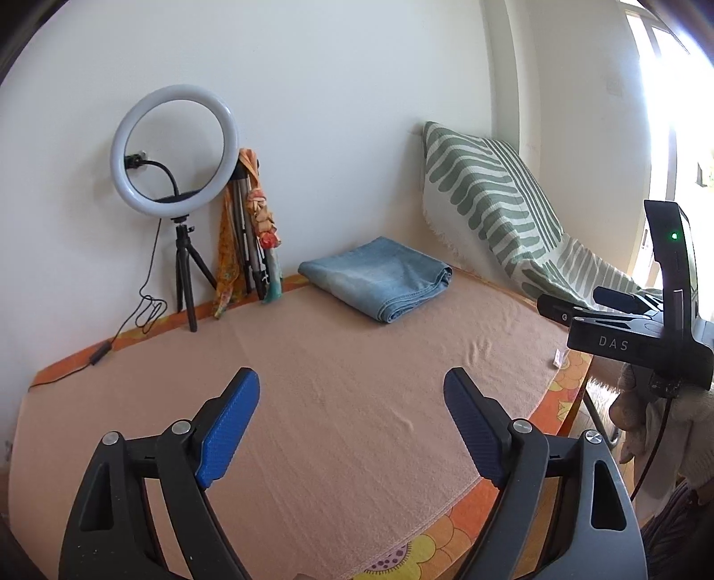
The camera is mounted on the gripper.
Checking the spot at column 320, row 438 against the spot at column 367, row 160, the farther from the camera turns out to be the spot at column 367, row 160.
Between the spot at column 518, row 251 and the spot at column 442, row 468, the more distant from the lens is the spot at column 518, row 251.
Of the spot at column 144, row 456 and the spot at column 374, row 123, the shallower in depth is the spot at column 144, row 456.
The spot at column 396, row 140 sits 716 millimetres from the camera.
